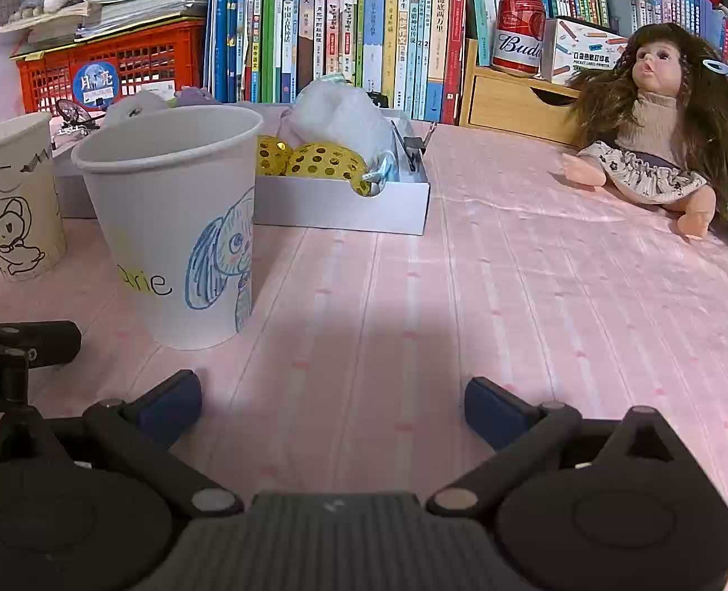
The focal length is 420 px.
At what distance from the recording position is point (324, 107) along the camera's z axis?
29.5cm

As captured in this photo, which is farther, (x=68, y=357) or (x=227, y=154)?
(x=68, y=357)

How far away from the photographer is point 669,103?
325mm

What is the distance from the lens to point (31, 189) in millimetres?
171

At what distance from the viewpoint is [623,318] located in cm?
20.9

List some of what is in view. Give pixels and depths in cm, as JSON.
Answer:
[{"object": "white fluffy wad", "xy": [338, 112], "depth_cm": 28.9}, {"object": "doll", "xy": [659, 132], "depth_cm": 33.8}, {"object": "can", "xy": [520, 34], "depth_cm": 42.8}, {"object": "grey box", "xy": [341, 204], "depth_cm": 24.3}, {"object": "cat cup", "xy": [9, 199], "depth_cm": 16.1}]

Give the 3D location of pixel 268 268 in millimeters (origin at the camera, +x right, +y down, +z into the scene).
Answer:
(-51, -14, 217)

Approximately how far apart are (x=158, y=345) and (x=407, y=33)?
1.720ft

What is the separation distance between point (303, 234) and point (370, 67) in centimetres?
40.3

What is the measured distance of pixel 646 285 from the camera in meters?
0.239

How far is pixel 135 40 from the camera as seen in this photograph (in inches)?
17.52

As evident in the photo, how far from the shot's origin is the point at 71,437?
6.8 cm

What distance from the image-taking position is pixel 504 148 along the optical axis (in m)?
0.453

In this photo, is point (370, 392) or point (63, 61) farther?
point (63, 61)

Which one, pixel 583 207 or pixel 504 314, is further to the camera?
pixel 583 207

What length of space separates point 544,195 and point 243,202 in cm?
29.1

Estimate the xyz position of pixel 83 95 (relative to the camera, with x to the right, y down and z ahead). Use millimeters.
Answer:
(-447, -323, 501)

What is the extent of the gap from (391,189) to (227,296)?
121 mm
